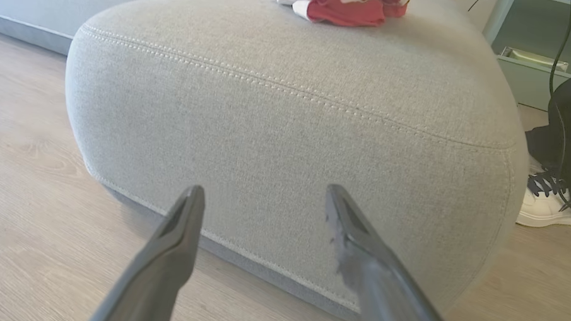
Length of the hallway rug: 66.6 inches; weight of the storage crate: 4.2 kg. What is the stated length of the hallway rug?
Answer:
66.6 inches
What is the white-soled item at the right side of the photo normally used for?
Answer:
Wearing on the foot
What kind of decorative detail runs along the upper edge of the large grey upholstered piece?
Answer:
A line of visible stitching
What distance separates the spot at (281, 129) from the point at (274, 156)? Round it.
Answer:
3 centimetres
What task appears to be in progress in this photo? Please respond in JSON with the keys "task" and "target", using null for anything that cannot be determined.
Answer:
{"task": "possibly approaching or picking up an item with a gripper", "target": null}
